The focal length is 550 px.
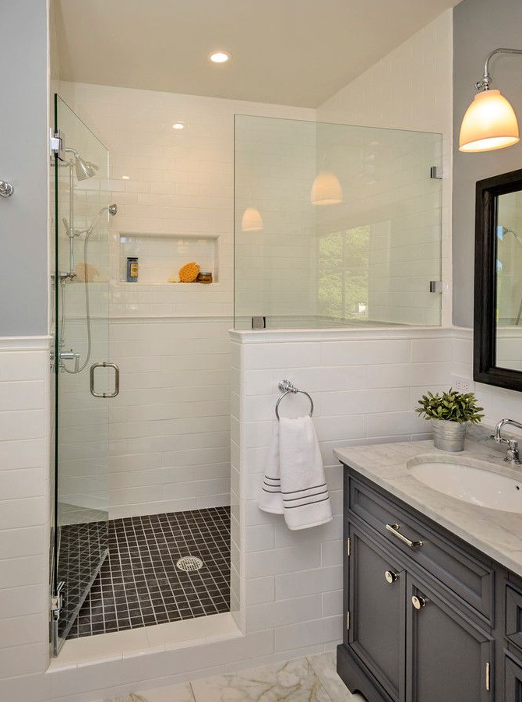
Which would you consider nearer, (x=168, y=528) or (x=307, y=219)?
(x=307, y=219)

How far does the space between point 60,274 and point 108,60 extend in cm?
157

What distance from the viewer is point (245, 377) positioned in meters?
2.12

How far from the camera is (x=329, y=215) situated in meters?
2.33

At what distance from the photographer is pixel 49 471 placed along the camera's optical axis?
2042mm

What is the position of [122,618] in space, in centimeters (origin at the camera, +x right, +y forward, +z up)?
(-61, 244, -117)

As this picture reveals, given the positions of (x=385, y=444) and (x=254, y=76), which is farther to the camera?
(x=254, y=76)

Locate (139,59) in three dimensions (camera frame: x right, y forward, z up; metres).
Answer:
(-0.66, 2.96, 1.58)

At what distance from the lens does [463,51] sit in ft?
7.67

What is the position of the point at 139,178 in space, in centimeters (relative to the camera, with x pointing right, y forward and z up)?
(-77, 348, 109)

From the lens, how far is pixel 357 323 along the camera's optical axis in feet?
7.86

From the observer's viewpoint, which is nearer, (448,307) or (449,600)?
(449,600)

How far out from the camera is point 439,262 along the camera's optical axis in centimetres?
252

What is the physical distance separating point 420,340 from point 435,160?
83 cm

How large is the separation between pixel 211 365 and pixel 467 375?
1790 mm

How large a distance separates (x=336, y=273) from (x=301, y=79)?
1.51 m

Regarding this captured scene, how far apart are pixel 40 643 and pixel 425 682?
4.42 feet

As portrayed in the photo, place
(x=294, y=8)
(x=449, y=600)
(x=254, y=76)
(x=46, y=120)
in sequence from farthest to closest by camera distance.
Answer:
(x=254, y=76) → (x=294, y=8) → (x=46, y=120) → (x=449, y=600)

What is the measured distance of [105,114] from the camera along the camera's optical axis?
3383 millimetres

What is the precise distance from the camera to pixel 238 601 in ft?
7.42

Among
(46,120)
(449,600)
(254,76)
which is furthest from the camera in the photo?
(254,76)

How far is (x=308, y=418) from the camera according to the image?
82.9 inches

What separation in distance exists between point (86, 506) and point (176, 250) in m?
1.81
